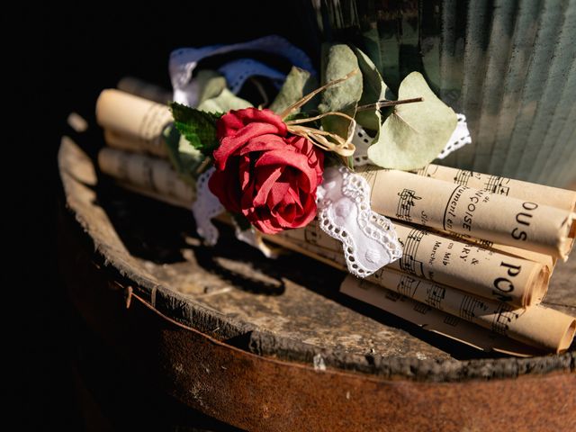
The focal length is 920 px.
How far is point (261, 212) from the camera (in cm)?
49.5
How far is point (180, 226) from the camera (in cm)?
65.5
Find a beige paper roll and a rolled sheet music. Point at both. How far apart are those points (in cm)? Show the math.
Beige paper roll: at (416, 242), depth ≈ 50.4 cm
Rolled sheet music: at (400, 282), depth ≈ 52.0 cm
Gap across the image ≈ 2.4 cm
Depth gap = 52.0 − 50.4 = 1.6 cm
Total distance = √(gap across the image² + depth gap²) = √(2.4² + 1.6²) = 2.9 cm
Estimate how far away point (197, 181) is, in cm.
58.3
